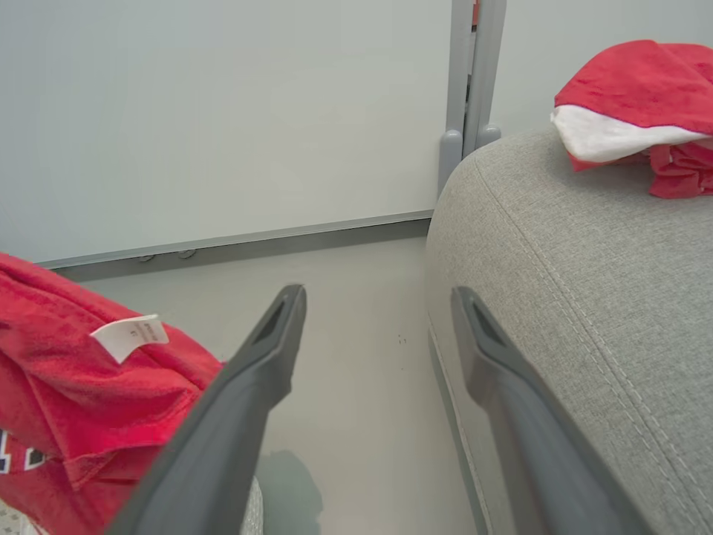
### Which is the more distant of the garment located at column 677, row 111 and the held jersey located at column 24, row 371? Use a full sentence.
When the garment located at column 677, row 111 and the held jersey located at column 24, row 371 are compared by camera distance, the farther is the garment.

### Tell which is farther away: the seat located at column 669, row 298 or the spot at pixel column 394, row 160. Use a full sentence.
Checking the seat located at column 669, row 298 against the spot at pixel column 394, row 160, the farther from the camera turns out to be the spot at pixel column 394, row 160.

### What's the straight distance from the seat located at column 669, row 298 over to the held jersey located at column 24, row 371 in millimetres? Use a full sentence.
Taking depth into account, the seat located at column 669, row 298 and the held jersey located at column 24, row 371 are 341 millimeters apart.

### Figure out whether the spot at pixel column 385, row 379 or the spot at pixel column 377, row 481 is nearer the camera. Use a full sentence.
In this photo, of the spot at pixel column 377, row 481 and the spot at pixel column 385, row 379, the one closer to the camera is the spot at pixel column 377, row 481.

